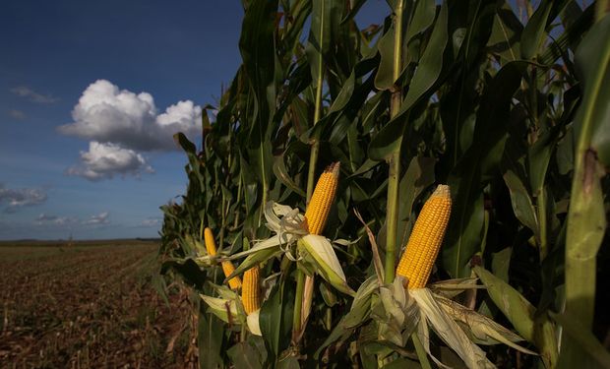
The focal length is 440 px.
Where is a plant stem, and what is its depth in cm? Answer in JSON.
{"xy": [298, 306], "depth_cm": 86.2}
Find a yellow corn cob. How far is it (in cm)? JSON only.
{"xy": [426, 239], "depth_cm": 62.4}
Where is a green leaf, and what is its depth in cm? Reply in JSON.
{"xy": [477, 168], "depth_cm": 74.7}
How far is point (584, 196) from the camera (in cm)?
42.7
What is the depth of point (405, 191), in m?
0.761
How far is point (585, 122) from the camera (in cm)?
43.8
